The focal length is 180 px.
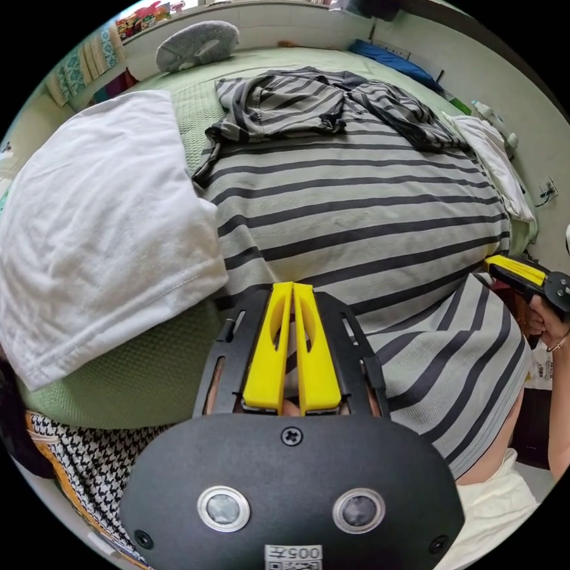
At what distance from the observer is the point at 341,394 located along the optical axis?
0.06m

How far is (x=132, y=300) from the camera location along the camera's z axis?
4.33 inches

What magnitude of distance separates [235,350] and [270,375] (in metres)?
0.02

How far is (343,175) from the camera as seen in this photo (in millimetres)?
185

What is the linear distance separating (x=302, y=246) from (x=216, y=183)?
4.97 inches

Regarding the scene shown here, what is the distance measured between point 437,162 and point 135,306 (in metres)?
0.46

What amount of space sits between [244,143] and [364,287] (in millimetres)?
237

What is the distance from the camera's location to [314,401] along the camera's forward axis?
59 mm

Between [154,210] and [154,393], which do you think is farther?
[154,393]

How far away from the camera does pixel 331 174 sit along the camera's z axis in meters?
0.18

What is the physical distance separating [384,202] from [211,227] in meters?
0.18

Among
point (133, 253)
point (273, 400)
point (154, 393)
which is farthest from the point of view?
point (154, 393)

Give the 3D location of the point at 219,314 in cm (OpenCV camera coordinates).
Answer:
(-6.5, 2.8, 17.3)

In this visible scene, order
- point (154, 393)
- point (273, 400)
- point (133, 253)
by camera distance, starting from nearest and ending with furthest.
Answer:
point (273, 400), point (133, 253), point (154, 393)

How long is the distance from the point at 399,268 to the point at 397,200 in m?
0.08

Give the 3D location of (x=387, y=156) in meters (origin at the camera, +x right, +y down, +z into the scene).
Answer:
(0.139, -0.182, 0.197)

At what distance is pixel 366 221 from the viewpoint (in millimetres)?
171

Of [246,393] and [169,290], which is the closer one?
[246,393]

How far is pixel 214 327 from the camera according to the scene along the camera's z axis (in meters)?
0.17

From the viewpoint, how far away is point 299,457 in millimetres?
38

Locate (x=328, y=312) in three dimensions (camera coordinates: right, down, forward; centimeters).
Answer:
(2.4, 1.5, 9.9)

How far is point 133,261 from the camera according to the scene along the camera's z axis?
0.352 feet

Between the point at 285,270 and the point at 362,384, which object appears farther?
the point at 285,270
